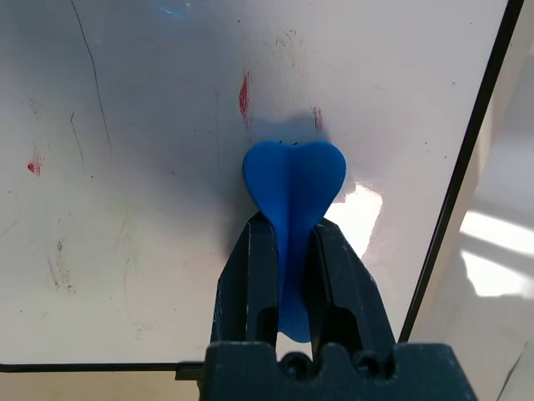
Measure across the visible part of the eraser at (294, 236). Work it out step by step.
True size ≈ 6.7 cm
Opposite edges: (294, 144), (294, 339)
Size in pixels = 339 − 144 = 195 px
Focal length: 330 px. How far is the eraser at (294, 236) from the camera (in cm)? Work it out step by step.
Distance = focal length × true size ÷ size in pixels = 330 × 6.7 ÷ 195 = 11.3 cm
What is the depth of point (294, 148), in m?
0.110
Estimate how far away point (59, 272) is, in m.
0.136
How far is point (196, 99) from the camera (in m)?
0.117
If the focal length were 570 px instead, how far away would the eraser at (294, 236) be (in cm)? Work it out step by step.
Distance = focal length × true size ÷ size in pixels = 570 × 6.7 ÷ 195 = 19.6 cm
